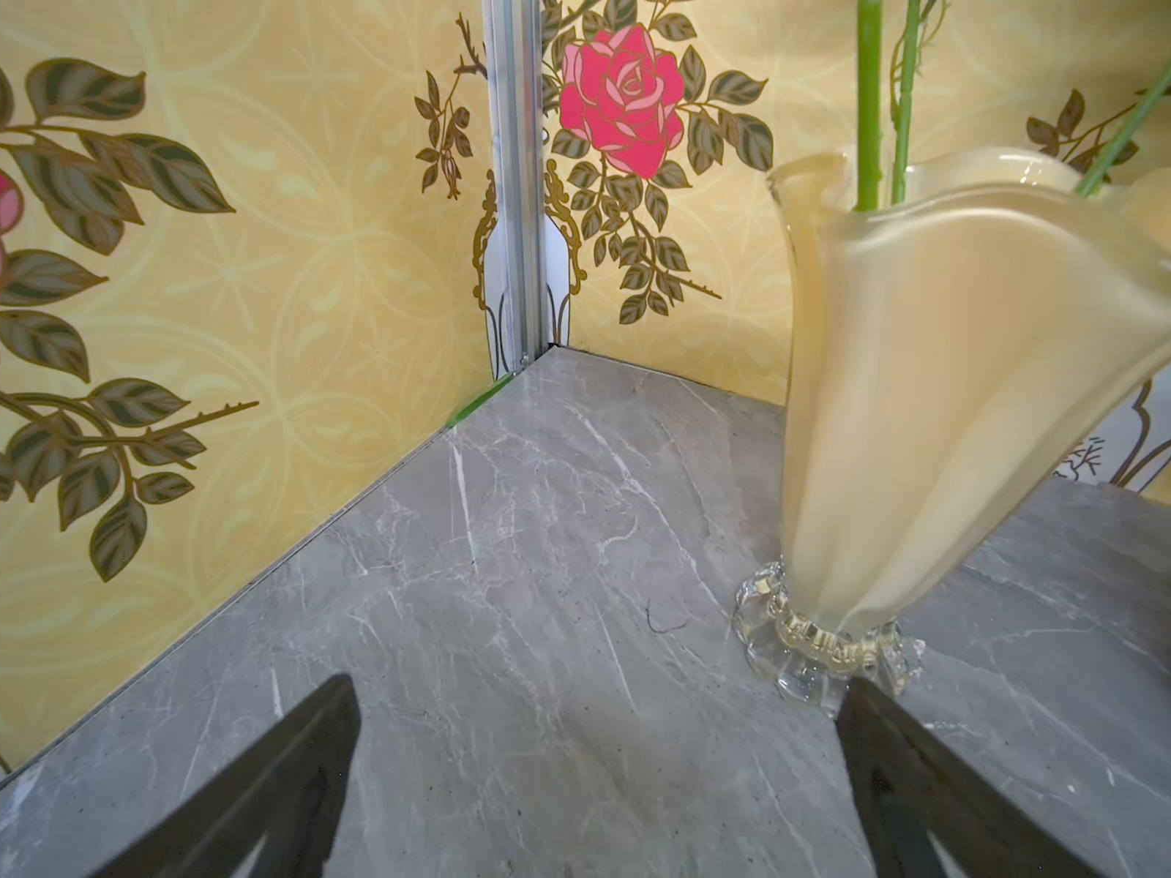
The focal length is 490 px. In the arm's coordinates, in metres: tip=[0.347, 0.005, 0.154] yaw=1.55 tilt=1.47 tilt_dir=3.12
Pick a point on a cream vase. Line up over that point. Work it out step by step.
Cream vase: pixel (950, 381)
Going straight down, the gripper lands: below the picture
Gap right in the picture: about 0.107 m
Gap up in the picture: about 0.079 m
Picture right, in the arm's axes = (cos(yaw), sin(yaw)) = (cos(1.55), sin(1.55)) = (0.021, 1.000)
Picture up, in the arm's axes = (-sin(yaw), cos(yaw)) = (-1.000, 0.021)
Move = gap right * picture right + gap up * picture up = 0.107 * (0.021, 1.000) + 0.079 * (-1.000, 0.021) = (-0.077, 0.109) m
Target = tip + move = (0.347, 0.005) + (-0.077, 0.109) = (0.270, 0.114) m
Distance to move = sqrt((-0.077)^2 + 0.109^2) = 0.133 m
Lined up already (within 0.02 m)? 0.133 >= 0.02, so no
